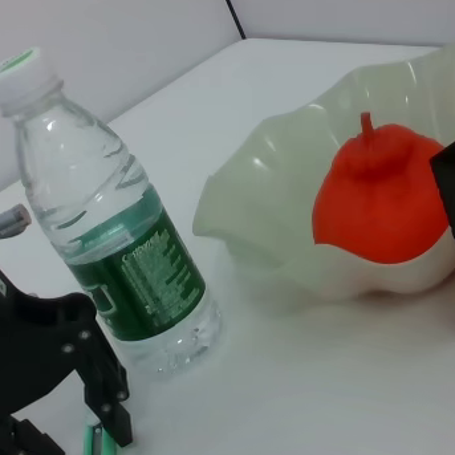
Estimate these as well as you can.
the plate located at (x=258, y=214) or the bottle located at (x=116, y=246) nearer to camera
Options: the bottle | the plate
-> the bottle
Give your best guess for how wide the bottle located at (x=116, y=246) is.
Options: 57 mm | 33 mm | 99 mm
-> 57 mm
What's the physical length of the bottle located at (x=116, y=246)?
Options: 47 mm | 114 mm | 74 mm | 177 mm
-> 177 mm
